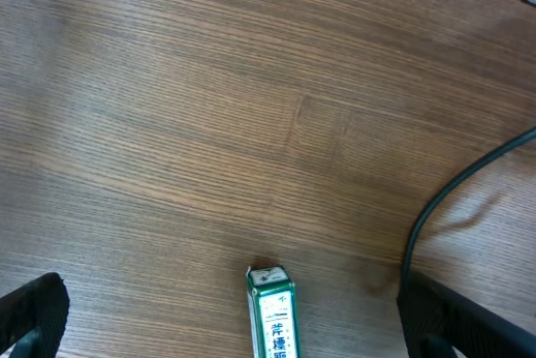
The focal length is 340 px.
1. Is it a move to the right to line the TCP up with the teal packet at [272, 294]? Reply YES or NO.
YES.
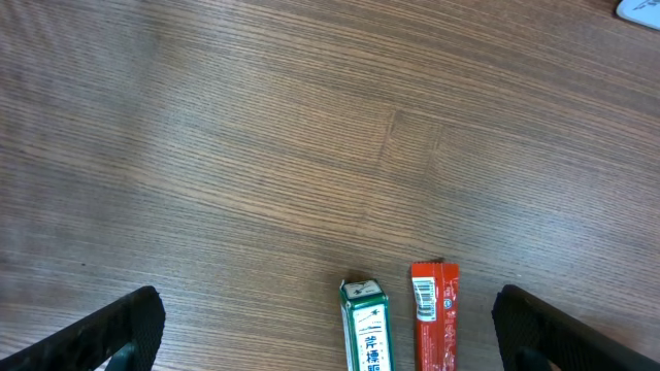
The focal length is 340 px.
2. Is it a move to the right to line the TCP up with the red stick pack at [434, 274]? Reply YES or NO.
YES.
